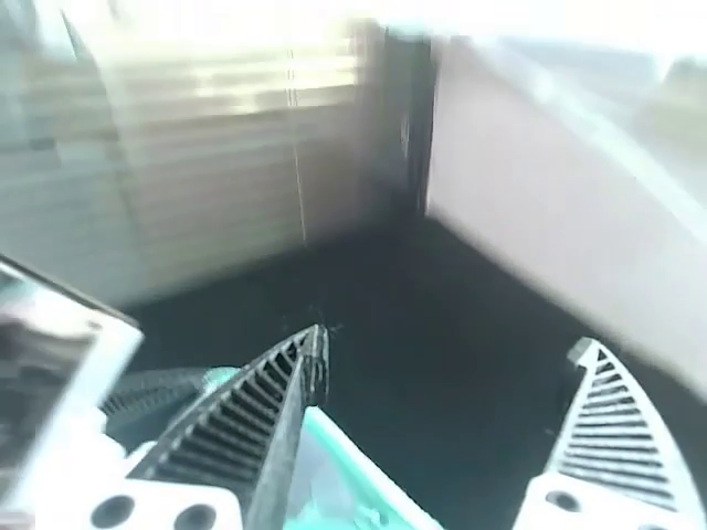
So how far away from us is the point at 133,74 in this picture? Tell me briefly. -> The depth of the point at 133,74 is 55.3cm.
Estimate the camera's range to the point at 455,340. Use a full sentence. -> In camera coordinates, the point at 455,340 has a depth of 60.1cm.
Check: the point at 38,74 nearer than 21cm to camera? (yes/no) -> no
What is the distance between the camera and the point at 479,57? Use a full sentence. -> Along the camera's viewing axis, the point at 479,57 is 60.6cm out.
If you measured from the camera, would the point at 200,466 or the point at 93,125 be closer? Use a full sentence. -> Between the point at 200,466 and the point at 93,125, the lens is nearest to the point at 200,466.
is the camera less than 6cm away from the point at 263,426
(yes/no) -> no
